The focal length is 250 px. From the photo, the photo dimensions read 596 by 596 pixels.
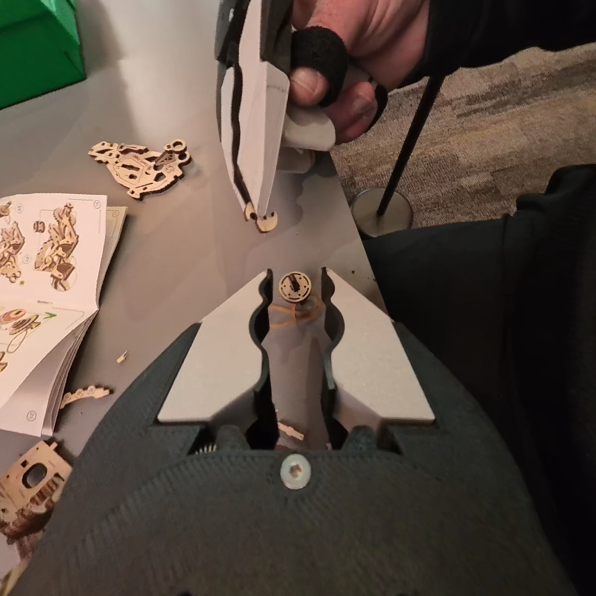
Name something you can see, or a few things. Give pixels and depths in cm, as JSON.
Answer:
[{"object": "grey table", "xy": [167, 245], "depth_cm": 20.3}]

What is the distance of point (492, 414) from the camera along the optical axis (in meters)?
0.167

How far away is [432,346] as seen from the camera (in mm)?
193

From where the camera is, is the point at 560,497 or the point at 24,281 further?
the point at 24,281

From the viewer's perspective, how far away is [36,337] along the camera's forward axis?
169 millimetres

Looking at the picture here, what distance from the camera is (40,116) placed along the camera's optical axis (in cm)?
25.4

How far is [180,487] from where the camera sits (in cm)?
4.7

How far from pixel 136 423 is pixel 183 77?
328mm

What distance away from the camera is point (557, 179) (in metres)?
0.244

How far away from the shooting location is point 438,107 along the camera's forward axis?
1.077m

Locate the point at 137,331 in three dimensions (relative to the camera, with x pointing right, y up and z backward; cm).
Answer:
(-11.9, -2.5, -18.5)

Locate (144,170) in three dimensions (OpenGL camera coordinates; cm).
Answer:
(-13.5, 11.2, -22.0)

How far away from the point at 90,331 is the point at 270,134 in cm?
19.0

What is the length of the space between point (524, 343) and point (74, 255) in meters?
0.337

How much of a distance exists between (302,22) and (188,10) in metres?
0.242

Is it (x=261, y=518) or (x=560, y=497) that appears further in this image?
(x=560, y=497)

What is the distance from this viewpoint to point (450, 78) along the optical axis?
1118 millimetres

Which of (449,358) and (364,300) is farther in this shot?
(449,358)
